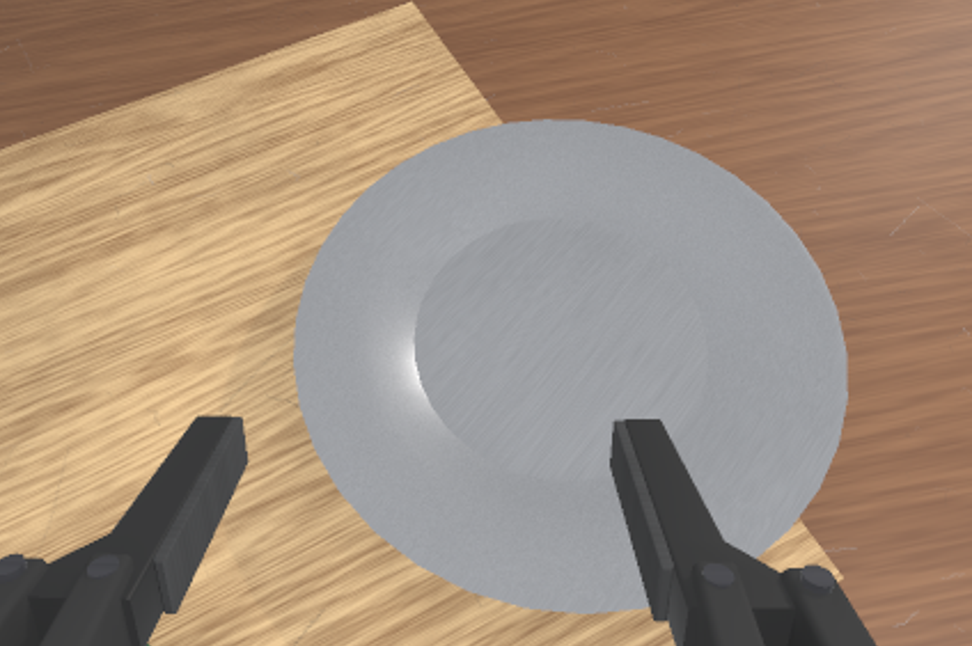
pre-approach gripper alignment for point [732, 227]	right by 10.2 centimetres; up by 1.4 centimetres
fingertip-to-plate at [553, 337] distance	9.6 centimetres
